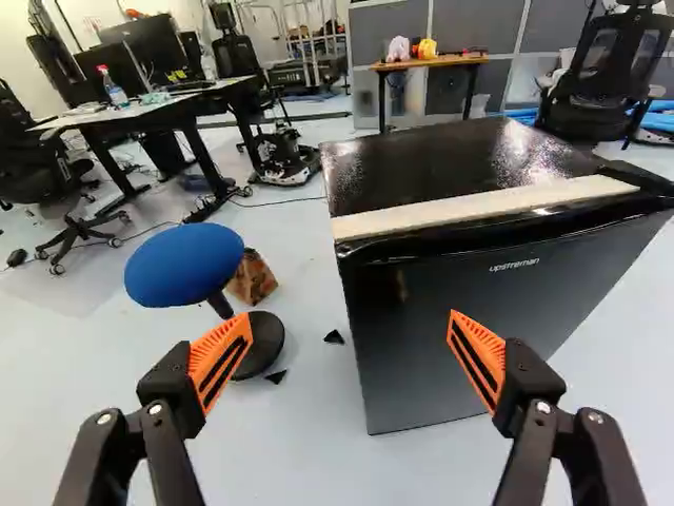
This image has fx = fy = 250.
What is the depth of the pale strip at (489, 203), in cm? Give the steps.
Real size ≈ 40.4 cm
Edge pixels: (333, 230), (622, 182)
Size in the image = √((622 - 333)² + (230 - 182)²) = 293 px
Depth = focal length · real size / size in the image = 250 · 40.4 / 293 = 34.5 cm
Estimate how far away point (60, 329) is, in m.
1.302
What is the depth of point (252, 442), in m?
0.830
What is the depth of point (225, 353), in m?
0.147
